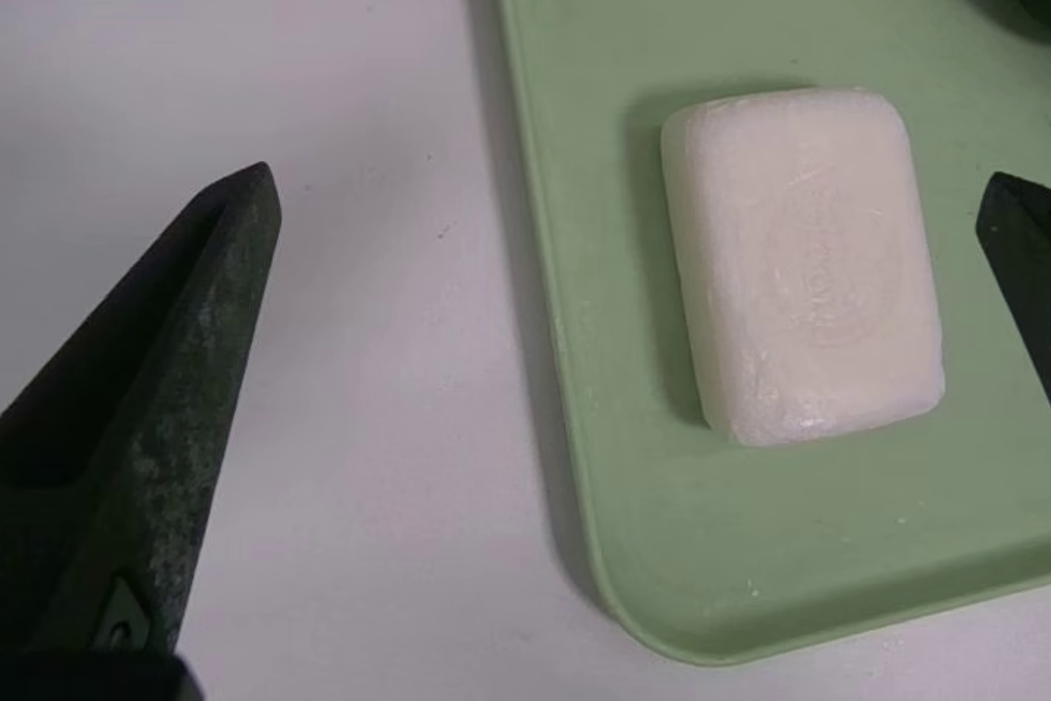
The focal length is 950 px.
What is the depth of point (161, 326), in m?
0.09
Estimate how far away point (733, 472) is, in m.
0.25
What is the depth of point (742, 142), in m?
0.23
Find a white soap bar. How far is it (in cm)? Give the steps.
Pixel: (802, 260)
Edges: (775, 91), (832, 435)
Size in pixels = sqrt((832 - 775)^2 + (435 - 91)^2) = 349 px
Actual size ≈ 8.5 cm
Distance from the camera = focal length * actual size / size in pixels = 950 * 8.5 / 349 = 23.1 cm
